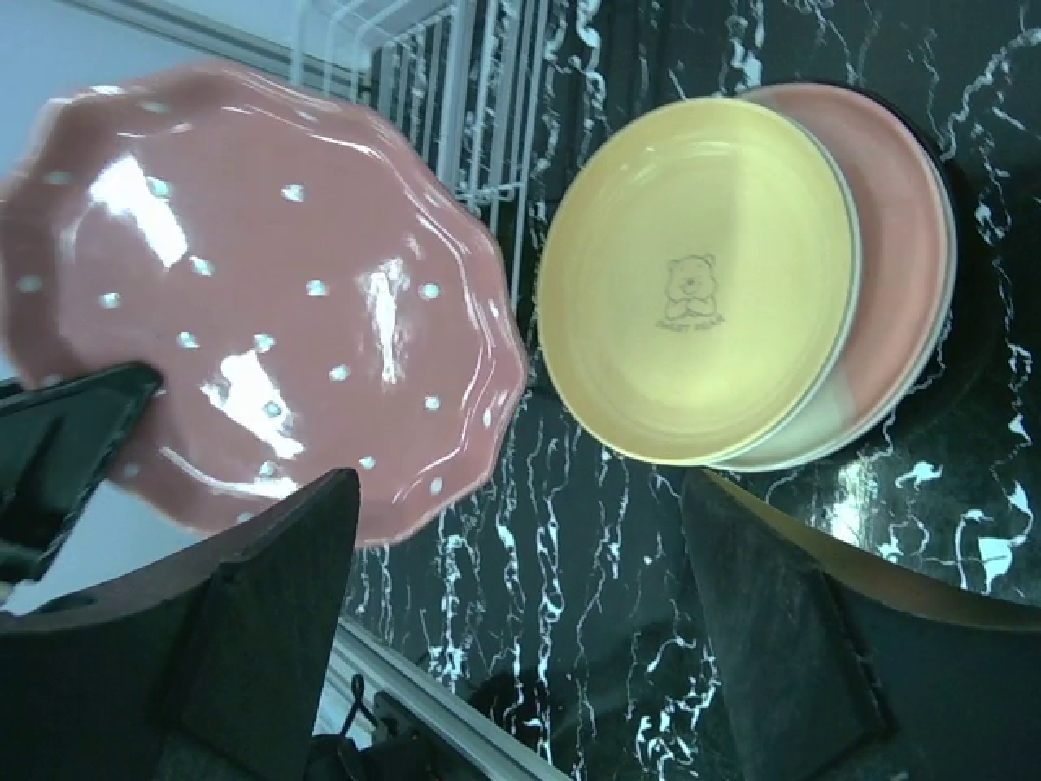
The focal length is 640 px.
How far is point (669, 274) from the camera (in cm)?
36.6
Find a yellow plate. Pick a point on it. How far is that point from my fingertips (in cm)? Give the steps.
Where the fingertips would meet: at (519, 480), depth ≈ 14.9 cm
Yellow plate: at (700, 275), depth ≈ 35.0 cm
Ahead = object depth - fingertip depth = 35.0 - 14.9 = 20.1 cm
Right of the fingertips ≈ 9.7 cm
Down from the fingertips ≈ -8.6 cm
Straight-line distance = √(ahead² + right² + down²) = √(20.1² + 9.7² + (-8.6)²) = 23.9 cm
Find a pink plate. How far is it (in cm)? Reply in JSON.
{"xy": [212, 223], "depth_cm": 23.4}
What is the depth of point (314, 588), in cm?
11.7
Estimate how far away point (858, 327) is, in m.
0.30
